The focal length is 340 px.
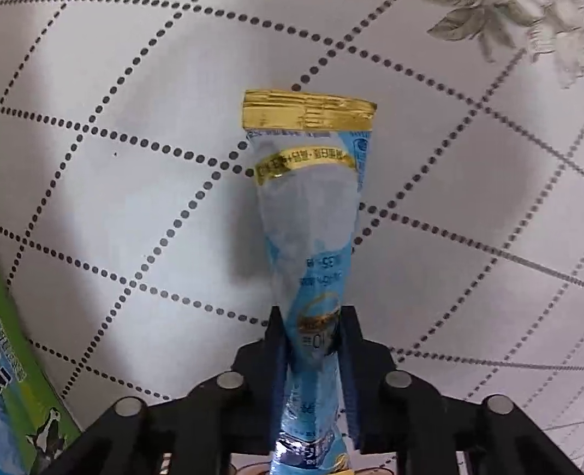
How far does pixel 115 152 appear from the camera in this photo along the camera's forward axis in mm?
103

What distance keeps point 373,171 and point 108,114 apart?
95mm

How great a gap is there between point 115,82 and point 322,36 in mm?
73

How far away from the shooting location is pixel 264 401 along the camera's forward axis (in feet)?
0.248

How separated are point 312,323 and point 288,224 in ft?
0.102

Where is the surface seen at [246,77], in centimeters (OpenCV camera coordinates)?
(-1.5, -5.2, 9.9)

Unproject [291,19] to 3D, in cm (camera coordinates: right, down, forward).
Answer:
(-0.1, -7.2, 9.5)

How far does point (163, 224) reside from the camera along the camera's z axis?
0.109 meters

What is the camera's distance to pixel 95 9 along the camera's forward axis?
89mm

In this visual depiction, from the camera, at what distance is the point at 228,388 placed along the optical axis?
0.249ft

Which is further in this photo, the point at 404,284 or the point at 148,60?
the point at 404,284

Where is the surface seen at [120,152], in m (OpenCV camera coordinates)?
(-0.060, -0.029, 0.103)

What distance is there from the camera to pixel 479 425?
0.063 m

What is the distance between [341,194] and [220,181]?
40 mm

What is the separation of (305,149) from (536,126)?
0.099 meters

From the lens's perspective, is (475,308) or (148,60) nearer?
(148,60)

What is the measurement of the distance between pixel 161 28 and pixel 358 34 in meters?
0.068

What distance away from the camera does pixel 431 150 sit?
10.7cm

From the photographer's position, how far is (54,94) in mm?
96

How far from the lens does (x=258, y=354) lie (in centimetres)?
9.4

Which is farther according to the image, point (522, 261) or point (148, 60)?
point (522, 261)
